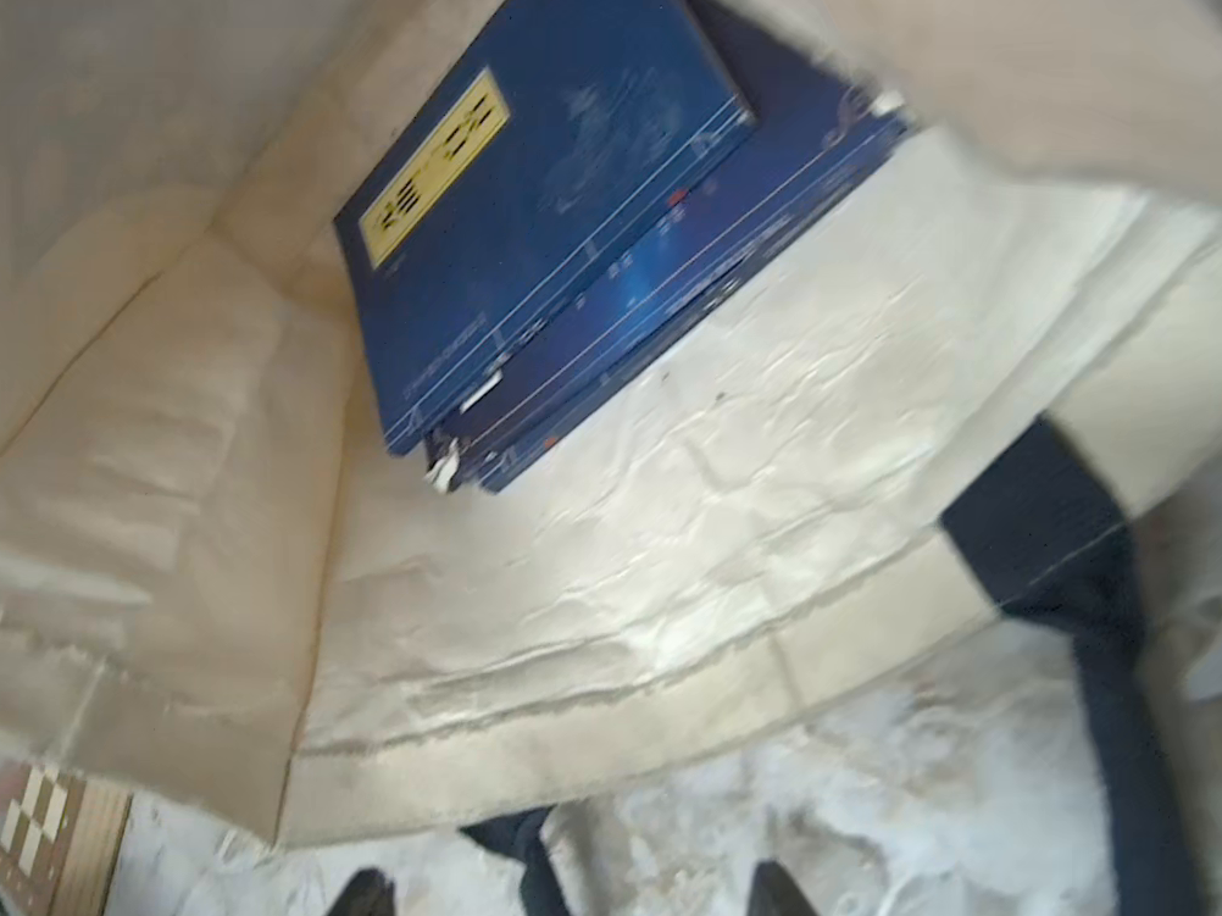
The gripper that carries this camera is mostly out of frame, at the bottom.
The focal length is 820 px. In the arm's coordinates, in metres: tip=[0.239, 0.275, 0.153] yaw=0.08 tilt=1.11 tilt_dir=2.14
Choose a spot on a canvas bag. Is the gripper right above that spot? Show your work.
Canvas bag: at (84, 531)
Spot straight below the gripper: (989, 892)
Gap right in the picture ≈ -0.202 m
Gap up in the picture ≈ 0.091 m
Picture right, in the arm's axes = (cos(yaw), sin(yaw)) = (cos(0.08), sin(0.08)) = (0.997, 0.080)
Picture up, in the arm's axes = (-sin(yaw), cos(yaw)) = (-0.080, 0.997)
Move = gap right × picture right + gap up × picture up = -0.202 × (0.997, 0.080) + 0.091 × (-0.080, 0.997) = (-0.209, 0.075) m
Target = tip + move = (0.239, 0.275) + (-0.209, 0.075) = (0.030, 0.350) m
Distance to move = √((-0.209)² + 0.075²) = 0.222 m
Lined up (within 0.02 m)? 0.222 ≥ 0.02, so no
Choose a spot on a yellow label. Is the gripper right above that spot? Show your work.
Yellow label: at (457, 139)
Spot straight below the gripper: (989, 892)
Gap right in the picture ≈ -0.127 m
Gap up in the picture ≈ 0.247 m
Picture right, in the arm's axes = (cos(yaw), sin(yaw)) = (cos(0.08), sin(0.08)) = (0.997, 0.080)
Picture up, in the arm's axes = (-sin(yaw), cos(yaw)) = (-0.080, 0.997)
Move = gap right × picture right + gap up × picture up = -0.127 × (0.997, 0.080) + 0.247 × (-0.080, 0.997) = (-0.146, 0.236) m
Target = tip + move = (0.239, 0.275) + (-0.146, 0.236) = (0.093, 0.511) m
Distance to move = √((-0.146)² + 0.236²) = 0.278 m
Lined up (within 0.02 m)? 0.278 ≥ 0.02, so no
